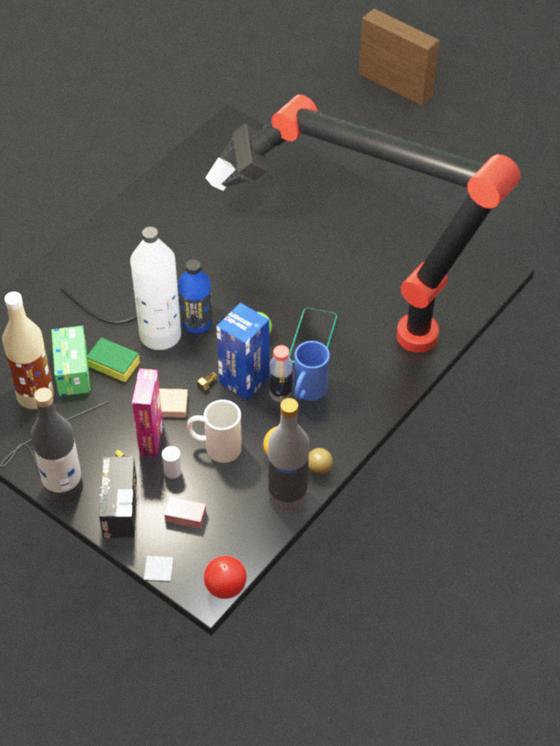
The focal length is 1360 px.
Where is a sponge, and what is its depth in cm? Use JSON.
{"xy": [113, 359], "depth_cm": 280.6}
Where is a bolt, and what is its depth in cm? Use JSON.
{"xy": [206, 382], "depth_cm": 278.1}
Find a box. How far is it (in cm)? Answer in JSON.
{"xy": [243, 350], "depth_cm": 266.0}
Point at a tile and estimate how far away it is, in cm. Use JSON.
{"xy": [158, 568], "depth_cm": 254.1}
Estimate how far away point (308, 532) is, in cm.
347.0
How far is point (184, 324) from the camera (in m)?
2.889
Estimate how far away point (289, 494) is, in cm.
256.4
